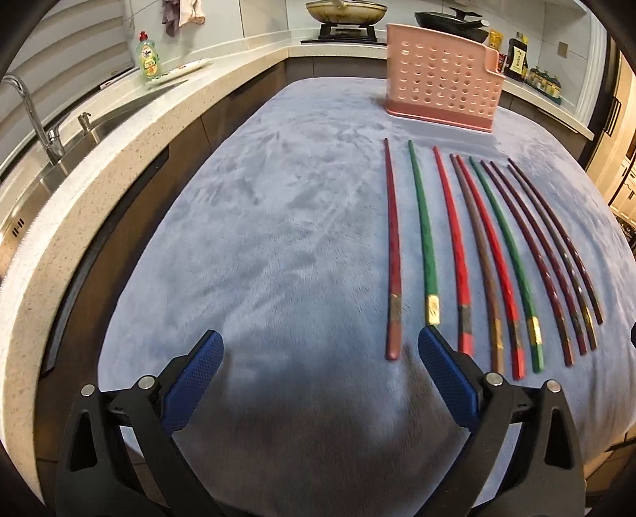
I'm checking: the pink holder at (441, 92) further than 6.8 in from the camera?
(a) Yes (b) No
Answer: (a) Yes
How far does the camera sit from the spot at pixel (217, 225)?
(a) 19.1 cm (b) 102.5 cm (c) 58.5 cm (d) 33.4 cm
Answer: (a) 19.1 cm
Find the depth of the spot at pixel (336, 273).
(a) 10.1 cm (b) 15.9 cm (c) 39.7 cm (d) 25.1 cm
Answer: (b) 15.9 cm
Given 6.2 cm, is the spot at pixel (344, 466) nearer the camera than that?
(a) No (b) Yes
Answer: (a) No
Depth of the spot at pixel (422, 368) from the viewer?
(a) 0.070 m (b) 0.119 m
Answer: (b) 0.119 m
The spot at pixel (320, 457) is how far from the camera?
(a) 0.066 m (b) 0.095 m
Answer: (b) 0.095 m
